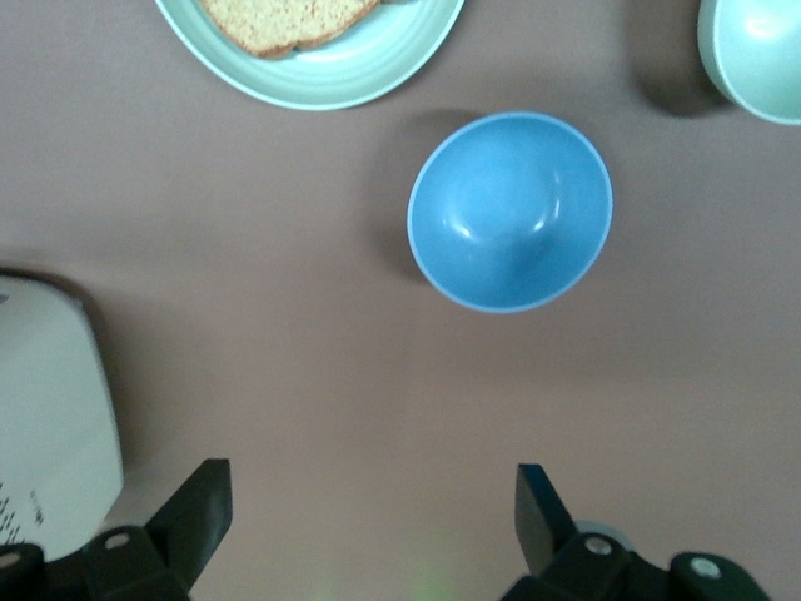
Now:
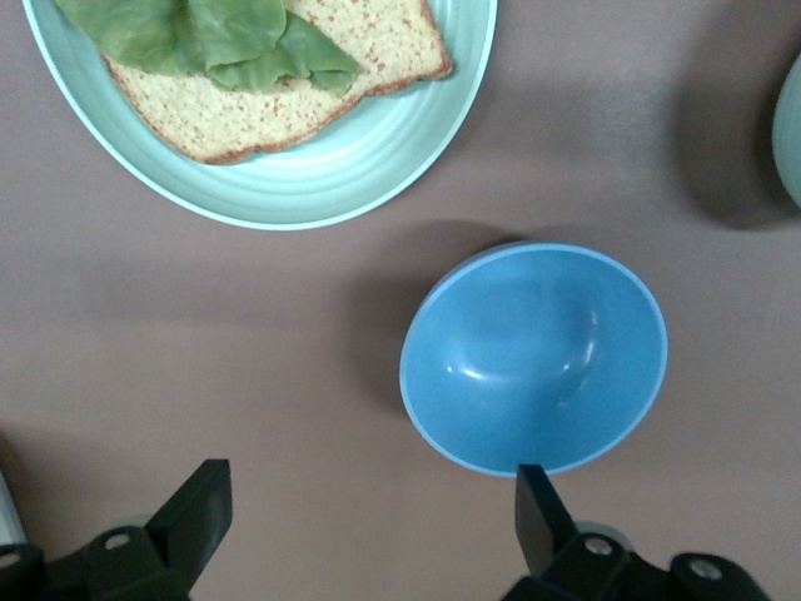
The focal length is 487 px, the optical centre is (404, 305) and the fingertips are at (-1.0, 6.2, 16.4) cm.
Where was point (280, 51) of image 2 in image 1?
out of view
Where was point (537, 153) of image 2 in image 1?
[514, 51]
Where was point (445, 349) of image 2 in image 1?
[441, 205]
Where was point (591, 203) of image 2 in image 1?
[559, 93]
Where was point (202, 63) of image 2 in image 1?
out of view
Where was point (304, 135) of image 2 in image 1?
[334, 33]
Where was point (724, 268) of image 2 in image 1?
[666, 151]
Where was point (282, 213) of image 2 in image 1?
[315, 98]
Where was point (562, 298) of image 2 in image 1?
[532, 162]
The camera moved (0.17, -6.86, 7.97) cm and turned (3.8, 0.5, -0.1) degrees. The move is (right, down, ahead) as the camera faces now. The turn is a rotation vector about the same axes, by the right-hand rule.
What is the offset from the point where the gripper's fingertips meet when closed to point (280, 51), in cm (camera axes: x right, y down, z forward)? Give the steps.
Same point in image 1: out of view, so can't triangulate
Depth ≈ 20.3 cm
Right of the camera = (x − centre x) × depth / focal length = (280 − 404) × 20.3 / 487 = -5.2 cm
Down from the camera = (y − centre y) × depth / focal length = (51 − 305) × 20.3 / 487 = -10.6 cm
From the fingertips = (right, down, depth) − fingertips = (-5.2, -10.6, 20.3) − (-1.0, 6.2, 16.4) = (-4.2, -16.8, 3.9) cm
Between the fingers? no
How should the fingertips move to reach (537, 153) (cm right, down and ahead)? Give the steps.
Same point in image 1: (514, 51)
Lens distortion: small
Without the rotation = (514, 51) rotated by (-3.8, -0.5, 0.1) degrees = (507, 91)
Shift in y = 91 − 153 = -62 px
Pixels from centre = 91 − 305 = -214 px
Depth = (focal length × move down − pixels from centre × move ahead) / shift = (487 × (-6.86) − (-214) × 7.97) / (-62) = (-3340.82 − (-1705.58)) / (-62) = -1635.24 / (-62) = 26.4 cm
Right of the camera = (x − centre x) × depth / focal length = (537 − 404) × 26.4 / 487 = 7.2 cm
Down from the camera = (y − centre y) × depth / focal length = (153 − 305) × 26.4 / 487 = -8.2 cm
From the fingertips = (right, down, depth) − fingertips = (7.2, -8.2, 26.4) − (-1.0, 6.2, 16.4) = (8.2, -14.4, 10.0) cm
Between the fingers? no
